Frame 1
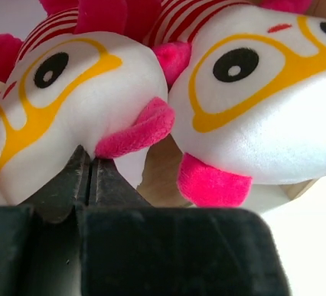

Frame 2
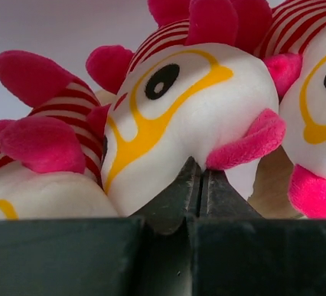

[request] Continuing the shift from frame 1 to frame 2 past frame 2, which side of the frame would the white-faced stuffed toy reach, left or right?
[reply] Right.
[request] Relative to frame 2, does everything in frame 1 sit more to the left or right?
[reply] Left.
